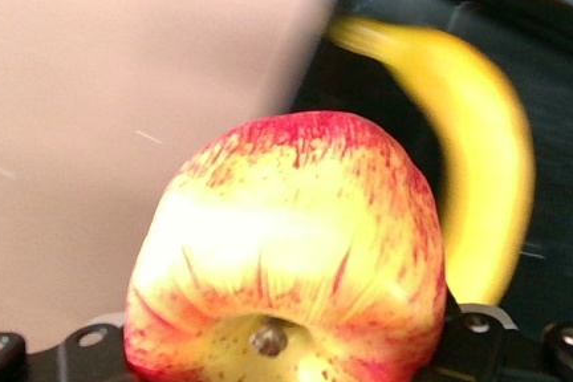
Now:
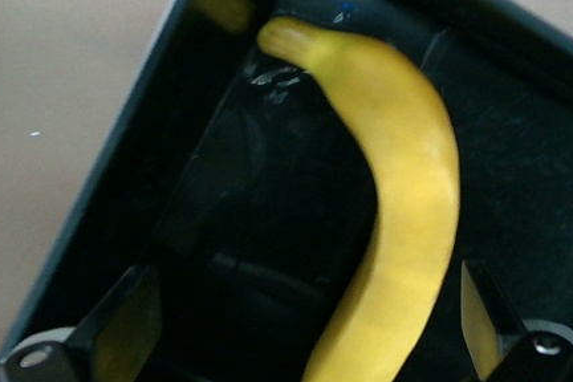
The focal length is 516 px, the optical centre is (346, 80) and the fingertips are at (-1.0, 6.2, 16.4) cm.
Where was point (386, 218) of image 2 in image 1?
[469, 180]
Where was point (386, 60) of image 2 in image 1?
[455, 48]
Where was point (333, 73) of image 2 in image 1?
[412, 64]
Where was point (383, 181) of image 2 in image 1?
[464, 149]
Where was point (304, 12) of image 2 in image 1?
[372, 11]
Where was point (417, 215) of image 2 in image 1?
[496, 176]
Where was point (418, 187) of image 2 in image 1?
[495, 153]
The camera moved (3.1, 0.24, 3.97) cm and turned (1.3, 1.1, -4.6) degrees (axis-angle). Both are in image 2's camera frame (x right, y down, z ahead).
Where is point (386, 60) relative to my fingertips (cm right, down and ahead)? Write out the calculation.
In image 1: (455, 48)
Lens distortion: small
Corrected for the turn = (455, 48) rotated by (-1.3, -1.1, 4.6) degrees = (446, 68)
Shift in x = 446 − 386 = 60 px
Pixels from centre = 446 − 346 = 100 px
Depth = (focal length × move right − pixels from centre × move ahead) ÷ shift = (516 × 3.1 − 100 × 3.97) ÷ 60 = (1599.6 − 397) ÷ 60 = 1202.6 ÷ 60 = 20.0 cm
Right of the camera = (x − centre x) × depth ÷ focal length = (386 − 346) × 20.0 ÷ 516 = 1.6 cm
Down from the camera = (y − centre y) × depth ÷ focal length = (60 − 80) × 20.0 ÷ 516 = -0.8 cm
Offset = (right, down, depth) − fingertips = (1.6, -0.8, 20.0) − (-1.0, 6.2, 16.4) = (2.6, -7.0, 3.6) cm
Between the fingers? no
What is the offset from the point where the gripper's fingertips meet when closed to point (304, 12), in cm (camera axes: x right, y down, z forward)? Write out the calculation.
In image 1: (372, 11)
Lens distortion: small
Corrected for the turn = (372, 11) rotated by (-1.3, -1.1, 4.6) degrees = (367, 25)
Shift in x = 367 − 304 = 63 px
Pixels from centre = 367 − 346 = 21 px
Depth = (focal length × move right − pixels from centre × move ahead) ÷ shift = (516 × 3.1 − 21 × 3.97) ÷ 63 = (1599.6 − 83.37) ÷ 63 = 1516.23 ÷ 63 = 24.1 cm
Right of the camera = (x − centre x) × depth ÷ focal length = (304 − 346) × 24.1 ÷ 516 = -2.0 cm
Down from the camera = (y − centre y) × depth ÷ focal length = (12 − 80) × 24.1 ÷ 516 = -3.2 cm
Offset = (right, down, depth) − fingertips = (-2.0, -3.2, 24.1) − (-1.0, 6.2, 16.4) = (-1.0, -9.4, 7.7) cm
Between the fingers? no
